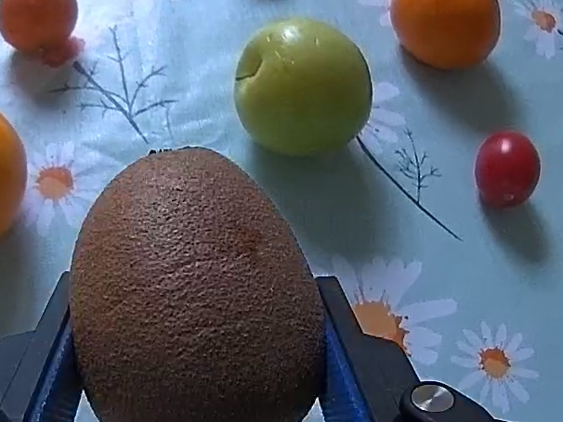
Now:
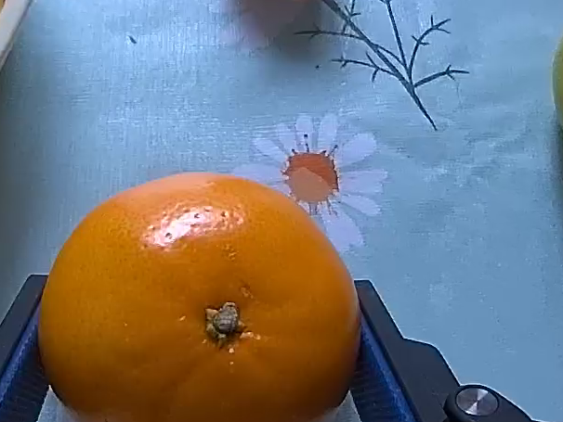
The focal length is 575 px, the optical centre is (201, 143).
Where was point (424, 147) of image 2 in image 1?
[135, 155]
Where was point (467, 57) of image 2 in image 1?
[178, 90]
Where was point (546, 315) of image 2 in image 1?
hidden
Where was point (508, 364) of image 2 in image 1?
hidden
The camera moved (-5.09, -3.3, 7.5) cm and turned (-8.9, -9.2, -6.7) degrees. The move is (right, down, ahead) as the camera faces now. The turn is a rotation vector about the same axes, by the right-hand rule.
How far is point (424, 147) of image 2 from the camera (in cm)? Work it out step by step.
In image 1: (135, 155)
Lens distortion: too large to triangulate
Depth by eye ~ 15.5 cm
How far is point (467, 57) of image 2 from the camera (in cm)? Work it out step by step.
In image 1: (178, 90)
Lens distortion: too large to triangulate
Depth by eye ~ 16.9 cm
